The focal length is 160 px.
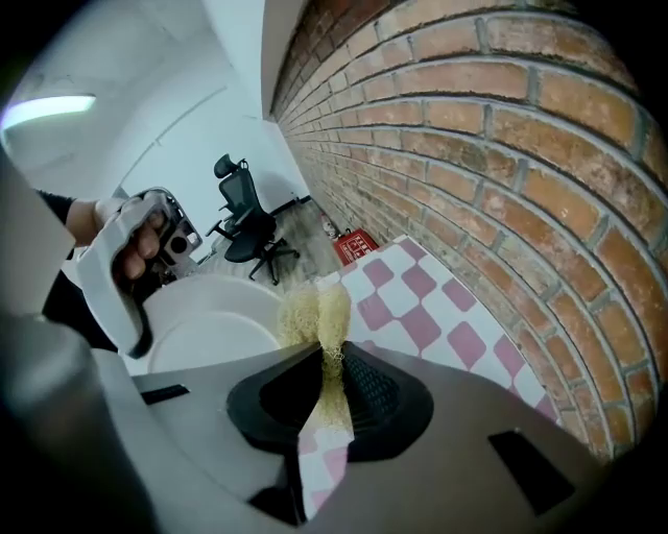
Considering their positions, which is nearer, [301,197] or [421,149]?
[421,149]

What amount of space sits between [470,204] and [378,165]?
0.992 ft

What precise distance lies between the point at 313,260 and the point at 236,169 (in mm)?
1207

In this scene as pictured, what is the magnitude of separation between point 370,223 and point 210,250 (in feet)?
10.249

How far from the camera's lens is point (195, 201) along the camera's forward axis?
6.262 ft

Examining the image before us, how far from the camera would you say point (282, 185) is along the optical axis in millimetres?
2345

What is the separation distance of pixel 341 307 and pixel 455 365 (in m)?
0.314

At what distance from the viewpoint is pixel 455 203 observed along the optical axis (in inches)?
9.81

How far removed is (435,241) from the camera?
361 millimetres

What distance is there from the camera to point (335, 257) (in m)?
1.596

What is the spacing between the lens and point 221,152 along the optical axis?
5.492 ft

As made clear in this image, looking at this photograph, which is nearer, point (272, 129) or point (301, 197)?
point (272, 129)

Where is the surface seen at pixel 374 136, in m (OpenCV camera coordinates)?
(0.114, -0.353, 0.351)

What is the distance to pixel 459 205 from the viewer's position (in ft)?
0.793

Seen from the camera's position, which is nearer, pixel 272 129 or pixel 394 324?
pixel 394 324

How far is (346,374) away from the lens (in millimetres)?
96

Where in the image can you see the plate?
(219,318)

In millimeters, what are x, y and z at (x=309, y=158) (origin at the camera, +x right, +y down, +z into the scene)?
(-194, -910, 1177)
